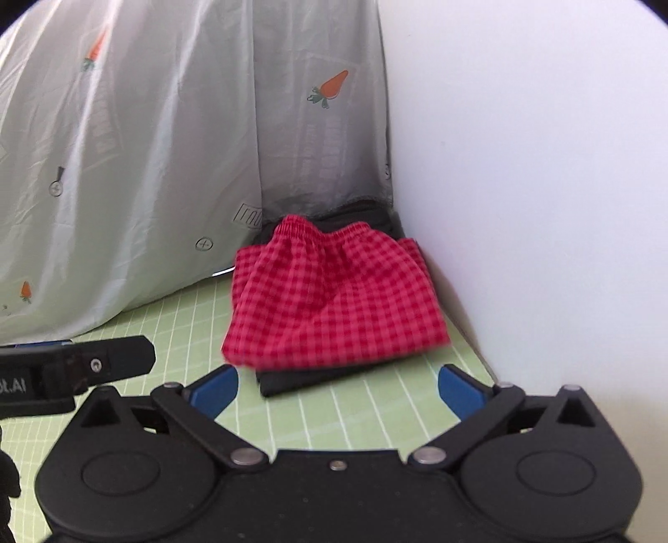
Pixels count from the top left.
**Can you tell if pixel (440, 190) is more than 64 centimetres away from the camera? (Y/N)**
N

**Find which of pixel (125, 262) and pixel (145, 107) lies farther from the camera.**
Pixel (125, 262)

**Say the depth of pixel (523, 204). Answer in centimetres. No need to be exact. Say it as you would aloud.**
Nineteen centimetres

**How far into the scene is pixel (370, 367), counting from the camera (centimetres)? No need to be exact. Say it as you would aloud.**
Thirty-three centimetres

